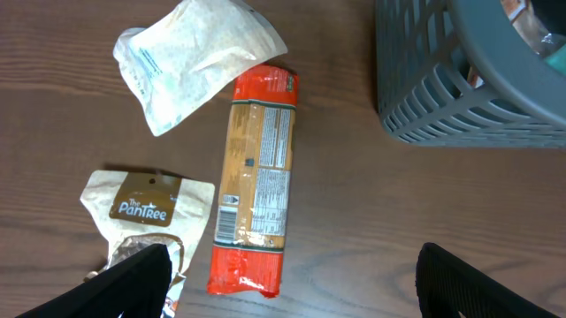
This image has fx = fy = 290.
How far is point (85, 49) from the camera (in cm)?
41.1
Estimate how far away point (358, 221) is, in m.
0.38
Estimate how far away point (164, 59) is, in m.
0.36
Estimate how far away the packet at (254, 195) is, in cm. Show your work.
True size ~ 27.7 cm
Edge pixels: (243, 290), (270, 66)
Apparent size = sqrt((270 - 243)**2 + (290 - 66)**2) = 226 px
Depth = focal length * true size / apparent size = 290 * 27.7 / 226 = 35.5 cm
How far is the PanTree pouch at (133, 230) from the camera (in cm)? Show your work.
True size ~ 12.8 cm
Edge pixels: (91, 215), (193, 251)
Apparent size = sqrt((193 - 91)**2 + (251 - 215)**2) = 108 px
Depth = focal length * true size / apparent size = 290 * 12.8 / 108 = 34.4 cm
